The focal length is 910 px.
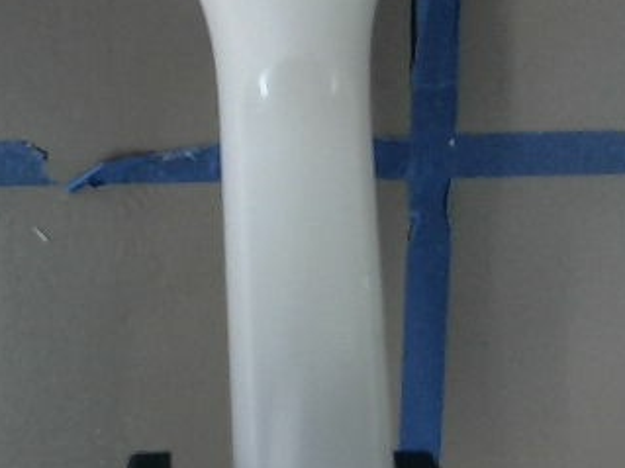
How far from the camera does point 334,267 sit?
0.129 metres

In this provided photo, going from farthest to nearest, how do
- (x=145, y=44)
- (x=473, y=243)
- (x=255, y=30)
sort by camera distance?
(x=473, y=243) > (x=145, y=44) > (x=255, y=30)

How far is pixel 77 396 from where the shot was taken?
0.206 meters

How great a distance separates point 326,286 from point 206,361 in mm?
85

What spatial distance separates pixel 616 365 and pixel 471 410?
0.114 feet

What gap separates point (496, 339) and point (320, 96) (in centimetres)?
10.4

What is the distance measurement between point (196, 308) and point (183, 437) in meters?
0.032

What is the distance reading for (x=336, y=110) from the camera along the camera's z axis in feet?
0.423

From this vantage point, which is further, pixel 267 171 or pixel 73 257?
pixel 73 257

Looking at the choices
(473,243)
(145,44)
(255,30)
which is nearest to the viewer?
(255,30)

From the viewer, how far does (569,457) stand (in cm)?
22.4

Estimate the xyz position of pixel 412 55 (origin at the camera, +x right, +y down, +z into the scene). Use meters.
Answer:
(0.021, -0.038, 0.193)

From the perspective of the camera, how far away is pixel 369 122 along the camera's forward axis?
0.135 m

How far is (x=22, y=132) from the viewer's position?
18.7cm

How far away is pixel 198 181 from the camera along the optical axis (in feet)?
0.639

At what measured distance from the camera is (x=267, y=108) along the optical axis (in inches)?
5.04

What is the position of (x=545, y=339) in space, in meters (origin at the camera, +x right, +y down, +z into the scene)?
(0.053, 0.024, 0.215)

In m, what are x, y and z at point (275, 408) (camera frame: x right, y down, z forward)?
(-0.005, 0.025, 0.131)

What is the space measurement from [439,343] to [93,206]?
84 millimetres

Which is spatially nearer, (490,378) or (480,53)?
(480,53)

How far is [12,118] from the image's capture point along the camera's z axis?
18.6 centimetres

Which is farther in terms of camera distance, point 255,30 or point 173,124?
point 173,124
